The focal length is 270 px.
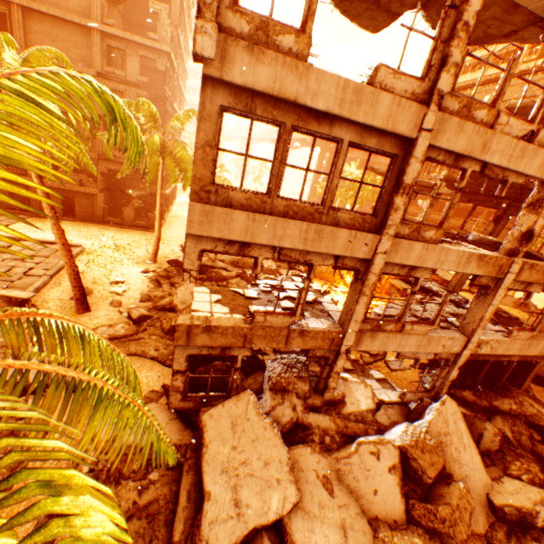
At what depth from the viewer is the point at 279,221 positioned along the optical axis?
6.35 meters

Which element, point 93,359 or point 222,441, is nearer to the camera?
point 93,359

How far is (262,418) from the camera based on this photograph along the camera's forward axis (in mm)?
7277

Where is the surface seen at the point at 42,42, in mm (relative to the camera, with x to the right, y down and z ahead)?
(-17317, -17382, 20562)

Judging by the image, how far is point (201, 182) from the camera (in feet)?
18.9

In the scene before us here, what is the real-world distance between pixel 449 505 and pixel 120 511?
29.6 feet

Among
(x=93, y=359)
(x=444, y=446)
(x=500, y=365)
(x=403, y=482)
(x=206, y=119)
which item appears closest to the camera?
(x=93, y=359)

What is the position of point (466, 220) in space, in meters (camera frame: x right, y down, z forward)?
(11.78, -3.12, 16.50)

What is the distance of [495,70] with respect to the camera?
38.8 meters

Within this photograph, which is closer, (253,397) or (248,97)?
(248,97)

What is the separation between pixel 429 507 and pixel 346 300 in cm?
577

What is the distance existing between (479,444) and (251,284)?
9613 mm

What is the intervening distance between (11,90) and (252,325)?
20.6 ft

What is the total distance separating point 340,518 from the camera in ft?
21.7

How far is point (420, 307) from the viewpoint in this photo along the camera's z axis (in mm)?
11570

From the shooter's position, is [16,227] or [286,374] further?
[16,227]

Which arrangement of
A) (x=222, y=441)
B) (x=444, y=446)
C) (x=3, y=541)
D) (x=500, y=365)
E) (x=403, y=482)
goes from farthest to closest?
(x=500, y=365), (x=444, y=446), (x=403, y=482), (x=222, y=441), (x=3, y=541)

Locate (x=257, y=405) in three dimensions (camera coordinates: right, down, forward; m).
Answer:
(-0.41, 3.69, 7.49)

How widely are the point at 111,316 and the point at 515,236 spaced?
15.9 m

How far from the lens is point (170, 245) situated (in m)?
24.9

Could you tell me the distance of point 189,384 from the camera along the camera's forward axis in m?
9.53

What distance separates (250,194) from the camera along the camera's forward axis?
6.13 meters

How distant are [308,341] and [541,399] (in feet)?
39.1
